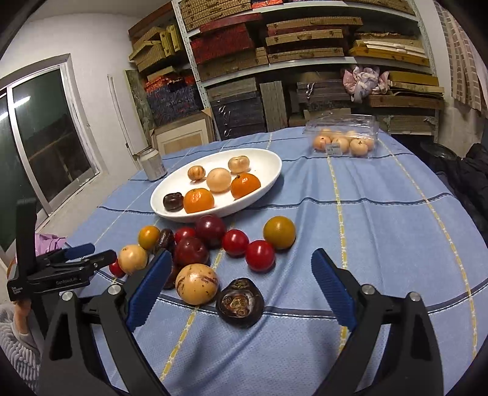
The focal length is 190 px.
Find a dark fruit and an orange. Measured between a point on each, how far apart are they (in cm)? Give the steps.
Dark fruit: pixel (239, 304), depth ≈ 14.4 cm
Orange: pixel (199, 199), depth ≈ 26.7 cm
Offset across the image ≈ 10.9 cm
Depth offset = 26.7 - 14.4 = 12.3 cm
Distance = √(offset across the image² + depth offset²) = √(10.9² + 12.3²) = 16.4 cm
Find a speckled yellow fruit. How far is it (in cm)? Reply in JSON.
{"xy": [197, 282], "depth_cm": 16.3}
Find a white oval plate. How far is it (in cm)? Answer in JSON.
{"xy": [265, 162], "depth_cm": 37.6}
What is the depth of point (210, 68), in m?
1.123
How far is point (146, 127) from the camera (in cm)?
151.9
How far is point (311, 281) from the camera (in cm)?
16.4
